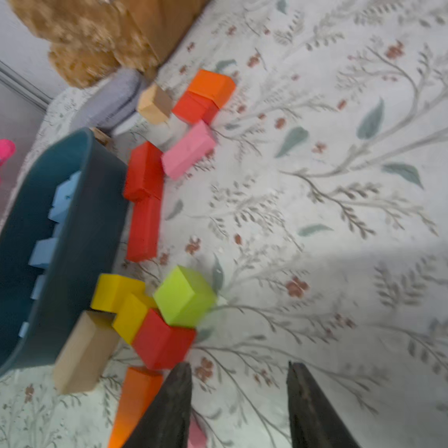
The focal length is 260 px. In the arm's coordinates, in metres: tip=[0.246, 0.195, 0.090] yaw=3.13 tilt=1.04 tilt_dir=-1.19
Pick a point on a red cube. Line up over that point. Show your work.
Red cube: at (162, 342)
Going straight down, the gripper lands at: (313, 376)
Gap right in the image ≈ -0.094 m
Gap up in the image ≈ 0.018 m
Image right, in the arm's axes = (cos(yaw), sin(yaw)) = (cos(3.13), sin(3.13)) = (-1.000, 0.012)
Image up, in the arm's axes = (-sin(yaw), cos(yaw)) = (-0.012, -1.000)
Move = gap right × image right + gap up × image up = -0.094 × (-1.000, 0.012) + 0.018 × (-0.012, -1.000) = (0.094, -0.019) m
Target = tip + move = (0.246, 0.195) + (0.094, -0.019) = (0.340, 0.176) m
Distance to move = √(0.094² + (-0.019)²) = 0.096 m
Lined up before the move (within 0.02 m)? 0.096 ≥ 0.02, so no
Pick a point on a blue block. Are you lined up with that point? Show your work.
Blue block: at (43, 251)
Going straight down, the gripper lands at: (313, 376)
Gap right in the image ≈ -0.307 m
Gap up in the image ≈ 0.121 m
Image right, in the arm's axes = (cos(yaw), sin(yaw)) = (cos(3.13), sin(3.13)) = (-1.000, 0.012)
Image up, in the arm's axes = (-sin(yaw), cos(yaw)) = (-0.012, -1.000)
Move = gap right × image right + gap up × image up = -0.307 × (-1.000, 0.012) + 0.121 × (-0.012, -1.000) = (0.306, -0.125) m
Target = tip + move = (0.246, 0.195) + (0.306, -0.125) = (0.552, 0.070) m
Distance to move = √(0.306² + (-0.125)²) = 0.331 m
Lined up (within 0.02 m)? 0.331 ≥ 0.02, so no
